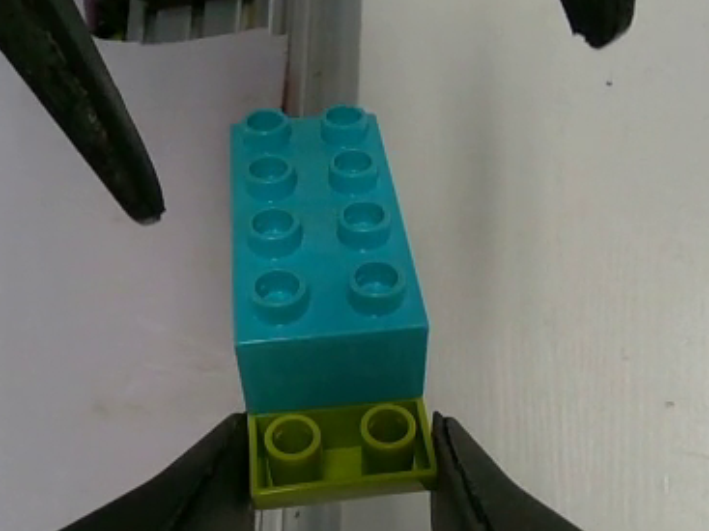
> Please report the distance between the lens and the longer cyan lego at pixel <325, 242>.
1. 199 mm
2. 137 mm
2
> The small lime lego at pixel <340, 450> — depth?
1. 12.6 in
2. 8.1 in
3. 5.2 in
3
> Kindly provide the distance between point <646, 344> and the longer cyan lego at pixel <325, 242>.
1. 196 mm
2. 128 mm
1
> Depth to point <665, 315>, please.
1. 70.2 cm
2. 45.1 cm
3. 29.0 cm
3
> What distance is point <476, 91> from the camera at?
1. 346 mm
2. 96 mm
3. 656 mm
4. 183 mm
1
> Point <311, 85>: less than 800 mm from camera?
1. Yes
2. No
1
